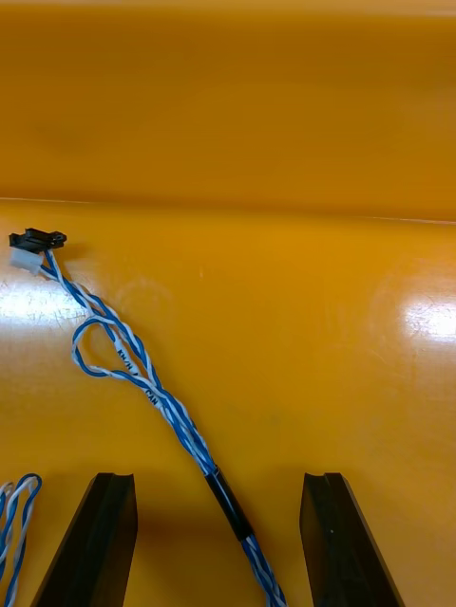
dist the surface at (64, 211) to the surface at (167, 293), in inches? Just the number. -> 1.7
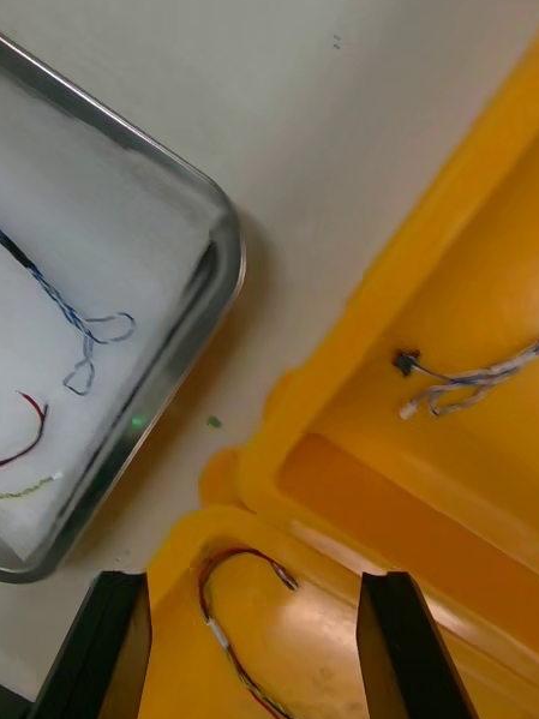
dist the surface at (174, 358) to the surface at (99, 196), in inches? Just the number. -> 3.4
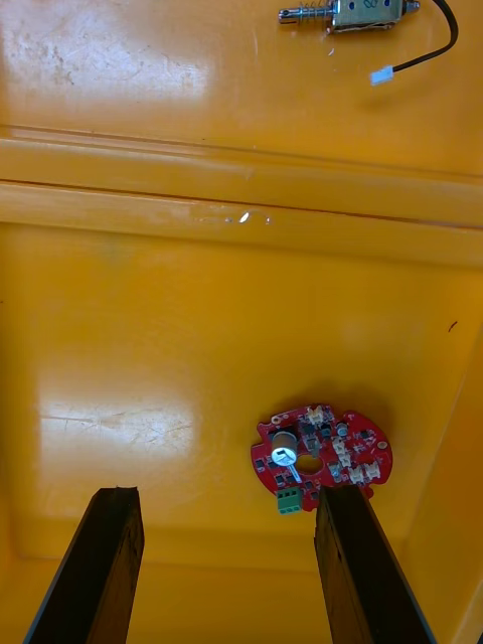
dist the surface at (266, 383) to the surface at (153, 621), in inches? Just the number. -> 7.7
